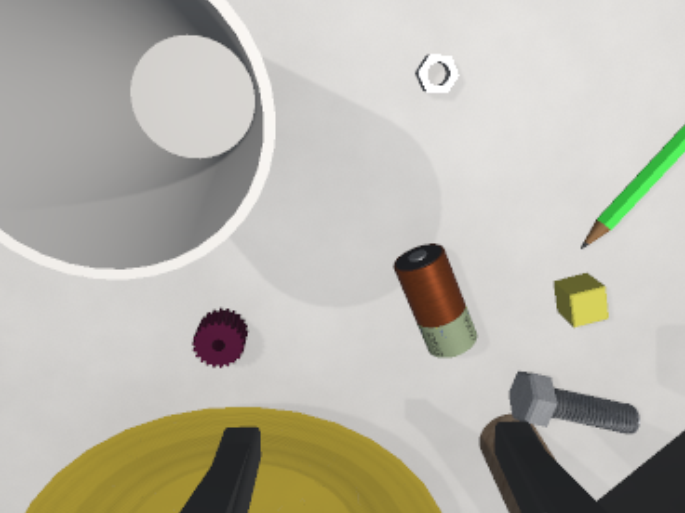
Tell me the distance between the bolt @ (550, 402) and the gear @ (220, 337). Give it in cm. 16.8cm
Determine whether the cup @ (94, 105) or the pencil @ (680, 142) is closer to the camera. The cup
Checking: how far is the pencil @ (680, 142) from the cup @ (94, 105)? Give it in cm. 26.1cm
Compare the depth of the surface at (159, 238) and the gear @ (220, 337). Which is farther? The gear @ (220, 337)
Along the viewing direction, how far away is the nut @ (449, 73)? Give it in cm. 21.4cm
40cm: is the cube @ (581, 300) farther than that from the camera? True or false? False
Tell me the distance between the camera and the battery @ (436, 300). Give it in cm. 23.3cm
